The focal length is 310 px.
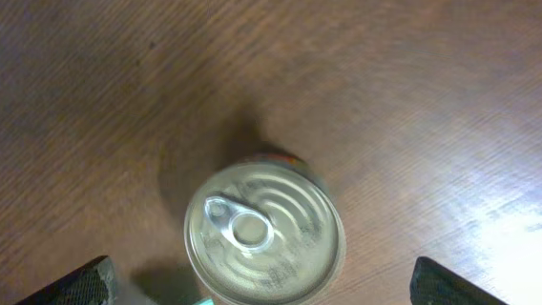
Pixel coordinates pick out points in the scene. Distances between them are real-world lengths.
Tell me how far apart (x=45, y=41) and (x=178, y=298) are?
172 millimetres

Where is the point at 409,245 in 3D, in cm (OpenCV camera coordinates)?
(7.7, 5.2, 17.2)

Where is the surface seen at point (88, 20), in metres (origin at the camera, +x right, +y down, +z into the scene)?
(-0.099, -0.072, 0.166)

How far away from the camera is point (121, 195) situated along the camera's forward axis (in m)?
0.18

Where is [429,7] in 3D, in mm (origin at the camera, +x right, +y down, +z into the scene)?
(75, -69, 148)

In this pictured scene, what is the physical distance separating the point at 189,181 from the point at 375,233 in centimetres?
10.9

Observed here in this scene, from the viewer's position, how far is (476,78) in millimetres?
151

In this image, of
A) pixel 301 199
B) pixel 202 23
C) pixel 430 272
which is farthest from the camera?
pixel 202 23

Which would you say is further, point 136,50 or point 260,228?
point 136,50

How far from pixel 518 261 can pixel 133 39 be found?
0.787 feet

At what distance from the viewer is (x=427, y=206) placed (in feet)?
0.55

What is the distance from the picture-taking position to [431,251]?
0.560ft

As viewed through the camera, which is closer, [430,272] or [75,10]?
[430,272]

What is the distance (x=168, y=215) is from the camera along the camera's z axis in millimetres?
184

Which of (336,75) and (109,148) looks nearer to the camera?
(336,75)

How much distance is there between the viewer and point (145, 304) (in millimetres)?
199

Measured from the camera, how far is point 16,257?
0.20m

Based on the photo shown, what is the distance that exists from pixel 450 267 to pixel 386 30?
0.13 metres

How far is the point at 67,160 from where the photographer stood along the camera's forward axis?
18.5 centimetres

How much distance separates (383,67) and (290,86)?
0.153ft

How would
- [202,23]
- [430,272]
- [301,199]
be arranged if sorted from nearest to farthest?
[430,272] → [301,199] → [202,23]

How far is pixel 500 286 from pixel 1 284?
0.32 m

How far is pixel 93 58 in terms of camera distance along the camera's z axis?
17.0 centimetres
